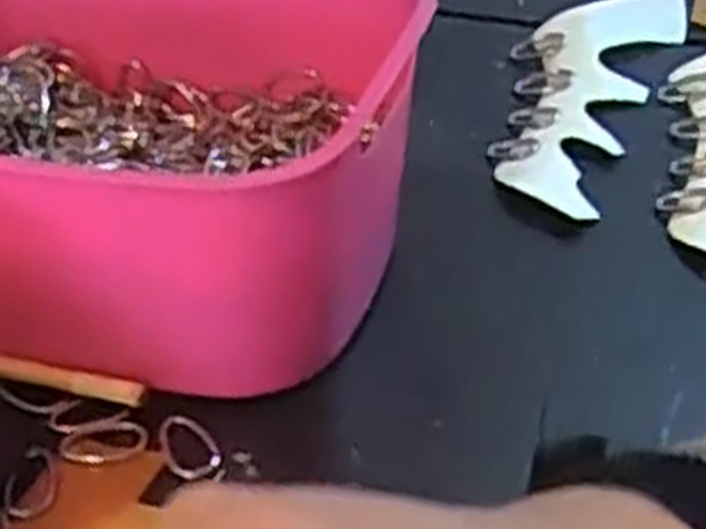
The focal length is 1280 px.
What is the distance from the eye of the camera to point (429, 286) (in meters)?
0.59

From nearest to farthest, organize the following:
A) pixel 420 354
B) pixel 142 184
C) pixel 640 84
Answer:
pixel 142 184
pixel 420 354
pixel 640 84

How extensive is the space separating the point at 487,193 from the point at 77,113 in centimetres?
20.9

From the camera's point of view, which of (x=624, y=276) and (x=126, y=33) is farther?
(x=126, y=33)

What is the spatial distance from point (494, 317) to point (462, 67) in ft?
0.77

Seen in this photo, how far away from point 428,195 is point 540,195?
0.06m

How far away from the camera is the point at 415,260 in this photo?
0.60m

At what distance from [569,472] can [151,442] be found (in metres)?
0.27

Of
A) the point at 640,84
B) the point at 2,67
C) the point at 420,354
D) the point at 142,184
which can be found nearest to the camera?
the point at 142,184

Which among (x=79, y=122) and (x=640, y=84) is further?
(x=640, y=84)

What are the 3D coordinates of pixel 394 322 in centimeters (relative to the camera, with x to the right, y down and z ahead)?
(1.8, 2.6, 56.9)

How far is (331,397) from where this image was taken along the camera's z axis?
55.9 cm

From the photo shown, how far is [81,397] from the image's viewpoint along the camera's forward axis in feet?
1.75

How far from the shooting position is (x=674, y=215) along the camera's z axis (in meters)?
0.62

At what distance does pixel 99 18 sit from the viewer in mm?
649

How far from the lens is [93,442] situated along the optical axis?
1.692 feet

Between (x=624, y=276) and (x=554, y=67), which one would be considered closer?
(x=624, y=276)

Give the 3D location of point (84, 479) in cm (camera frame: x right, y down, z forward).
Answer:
(-10.4, 8.4, 50.2)

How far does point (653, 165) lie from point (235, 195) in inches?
11.99

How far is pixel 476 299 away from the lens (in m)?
0.59

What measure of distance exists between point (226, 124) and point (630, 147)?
21.8cm

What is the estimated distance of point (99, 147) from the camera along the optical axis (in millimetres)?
614

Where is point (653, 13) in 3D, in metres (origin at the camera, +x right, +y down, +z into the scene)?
(0.187, -0.156, 0.786)
